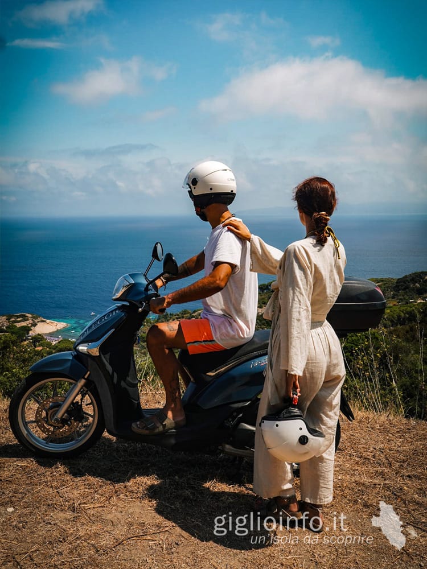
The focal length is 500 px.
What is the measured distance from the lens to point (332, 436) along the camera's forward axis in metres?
2.96

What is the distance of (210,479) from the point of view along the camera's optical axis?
11.9 feet

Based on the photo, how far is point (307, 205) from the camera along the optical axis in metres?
2.80

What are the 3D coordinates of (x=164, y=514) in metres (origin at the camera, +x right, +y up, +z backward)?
(-0.31, -1.45, -3.18)

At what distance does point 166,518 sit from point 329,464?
3.49 ft

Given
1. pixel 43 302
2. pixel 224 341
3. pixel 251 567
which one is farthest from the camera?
pixel 43 302

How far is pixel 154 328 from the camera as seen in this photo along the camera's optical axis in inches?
135

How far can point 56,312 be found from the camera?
103 feet

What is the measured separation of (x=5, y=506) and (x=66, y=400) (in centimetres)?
76

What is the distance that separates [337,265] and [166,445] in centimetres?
174

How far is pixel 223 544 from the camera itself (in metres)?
2.93

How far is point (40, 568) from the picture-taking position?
2668 mm

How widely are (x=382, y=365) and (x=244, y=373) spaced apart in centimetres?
514

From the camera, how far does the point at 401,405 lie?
205 inches

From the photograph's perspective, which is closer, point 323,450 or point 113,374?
point 323,450

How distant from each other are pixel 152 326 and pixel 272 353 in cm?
93

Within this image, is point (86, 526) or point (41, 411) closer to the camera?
point (86, 526)

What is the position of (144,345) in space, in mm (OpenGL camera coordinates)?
(-1416, -1253, -10320)

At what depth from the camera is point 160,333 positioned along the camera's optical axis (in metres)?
3.41

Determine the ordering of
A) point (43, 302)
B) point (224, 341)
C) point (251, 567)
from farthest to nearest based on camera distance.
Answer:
1. point (43, 302)
2. point (224, 341)
3. point (251, 567)

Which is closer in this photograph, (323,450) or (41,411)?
(323,450)

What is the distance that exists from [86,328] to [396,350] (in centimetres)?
592

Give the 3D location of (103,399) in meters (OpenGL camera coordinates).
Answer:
(-0.79, -0.83, -3.62)
